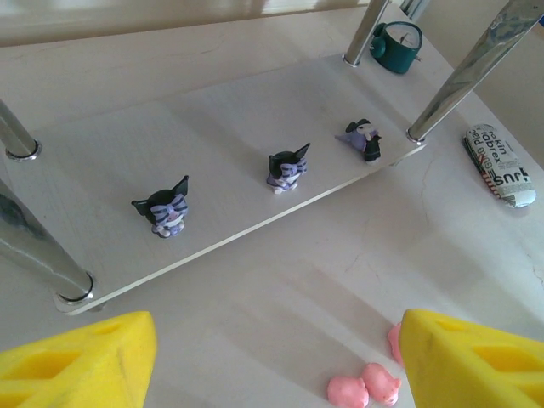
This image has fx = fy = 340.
Operator: If a zoomed-in crop is centered on the figurine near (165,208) and I want it on the pink pig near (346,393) instead, which way do I slide the crop, left or right?
Robot: right
Operator: To put the figurine at the image centre by turning the camera, should the camera turn left or right?
Robot: left
Operator: Suppose the gripper picks items starting from the bottom of the frame and working up. Which of the pink pig or the figurine does it pick second?
Robot: the figurine
Operator: To push the pink pig away from the gripper, which side of it should your hand go on, left or right, as seen from the camera?
Robot: left
